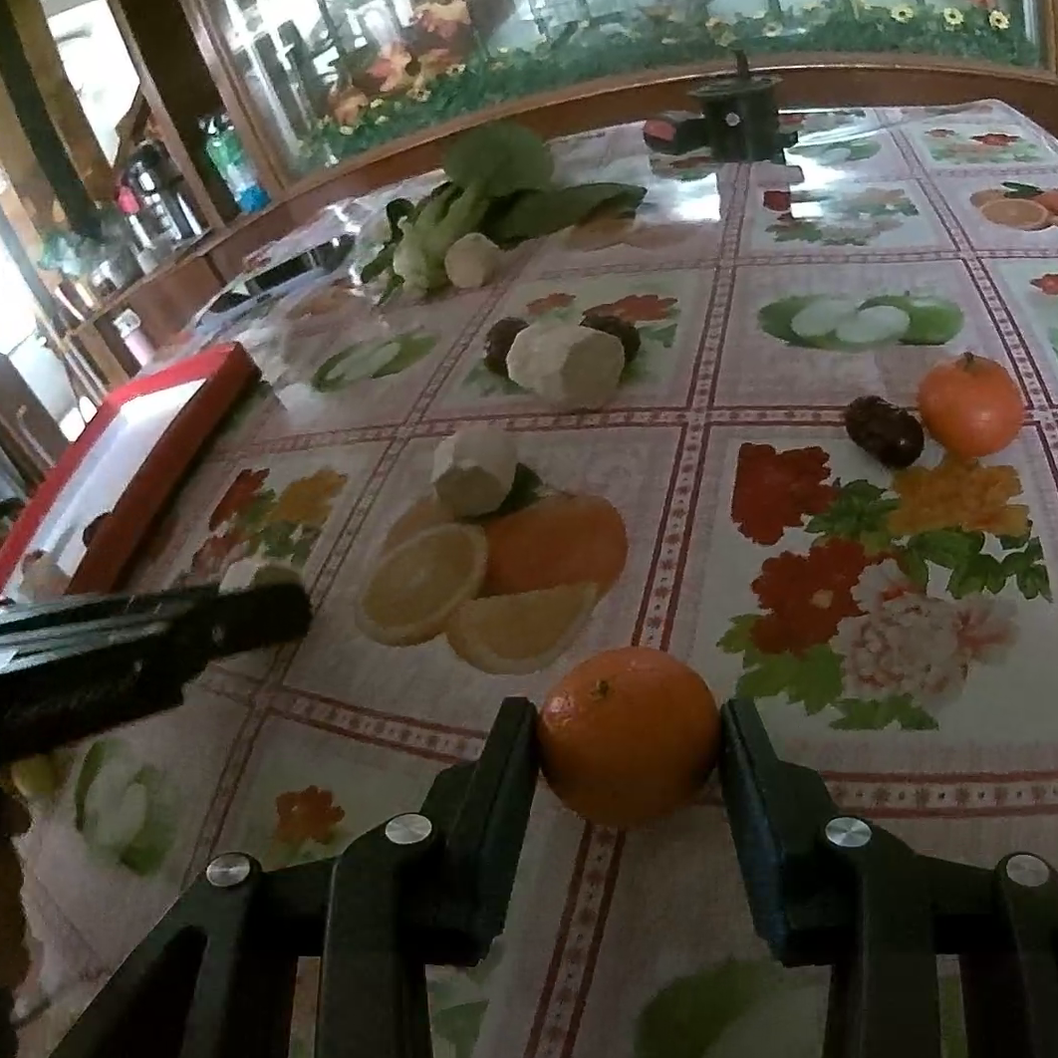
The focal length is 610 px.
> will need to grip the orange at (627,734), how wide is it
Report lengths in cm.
About 3.2 cm
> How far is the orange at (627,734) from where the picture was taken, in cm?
About 10.0 cm
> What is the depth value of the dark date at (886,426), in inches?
About 6.4 in
